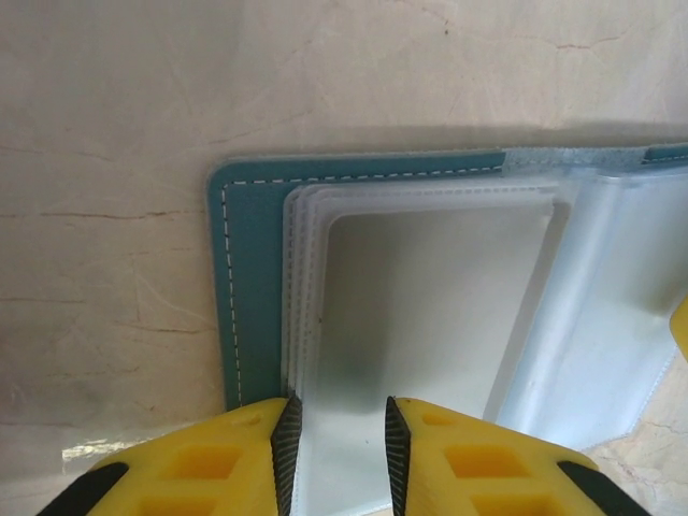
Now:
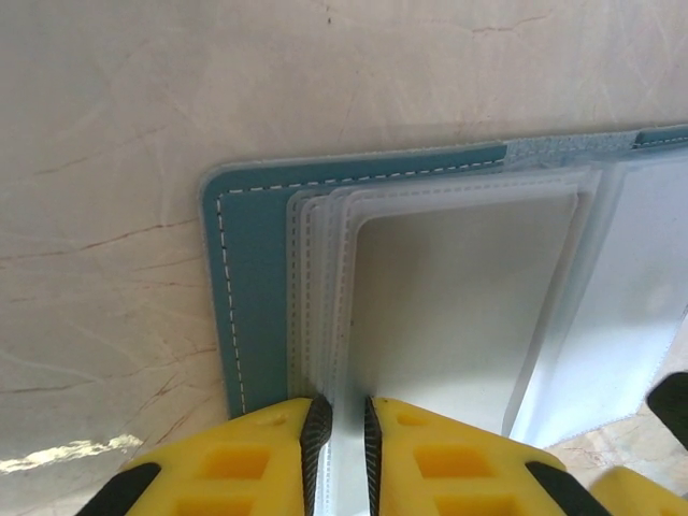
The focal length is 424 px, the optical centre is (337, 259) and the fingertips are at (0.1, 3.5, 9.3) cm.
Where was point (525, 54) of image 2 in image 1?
[598, 69]
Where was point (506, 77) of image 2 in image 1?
[581, 89]
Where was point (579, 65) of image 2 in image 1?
[644, 81]
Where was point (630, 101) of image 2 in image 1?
[683, 117]
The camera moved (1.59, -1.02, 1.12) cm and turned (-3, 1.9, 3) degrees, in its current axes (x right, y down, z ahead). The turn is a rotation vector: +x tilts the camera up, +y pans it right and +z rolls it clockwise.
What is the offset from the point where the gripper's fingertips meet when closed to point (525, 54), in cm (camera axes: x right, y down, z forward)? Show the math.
Same point in image 1: (598, 69)
Lens distortion: small
Without the rotation = (598, 69) rotated by (3, -1.9, -3) degrees = (575, 32)
Parallax in x = 575 - 525 = 50 px
Pixels from centre = 575 - 337 = 238 px
Depth = (focal length * move right - pixels from centre * move ahead) / parallax = (424 * 1.59 - 238 * 1.12) / 50 = (674.16 - 266.56) / 50 = 407.6 / 50 = 8.2 cm
Right of the camera = (x - centre x) * depth / focal length = (525 - 337) * 8.2 / 424 = 3.6 cm
Down from the camera = (y - centre y) * depth / focal length = (54 - 259) * 8.2 / 424 = -4.0 cm
Offset = (right, down, depth) - fingertips = (3.6, -4.0, 8.2) - (0.1, 3.5, 9.3) = (3.5, -7.5, -1.1) cm
Between the fingers? no
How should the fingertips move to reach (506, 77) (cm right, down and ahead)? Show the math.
Same point in image 1: (581, 89)
Lens distortion: small
Without the rotation = (581, 89) rotated by (3, -1.9, -3) degrees = (558, 54)
Parallax in x = 558 - 506 = 52 px
Pixels from centre = 558 - 337 = 221 px
Depth = (focal length * move right - pixels from centre * move ahead) / parallax = (424 * 1.59 - 221 * 1.12) / 52 = (674.16 - 247.52) / 52 = 426.64 / 52 = 8.2 cm
Right of the camera = (x - centre x) * depth / focal length = (506 - 337) * 8.2 / 424 = 3.3 cm
Down from the camera = (y - centre y) * depth / focal length = (77 - 259) * 8.2 / 424 = -3.5 cm
Offset = (right, down, depth) - fingertips = (3.3, -3.5, 8.2) - (0.1, 3.5, 9.3) = (3.2, -7.0, -1.1) cm
Between the fingers? no
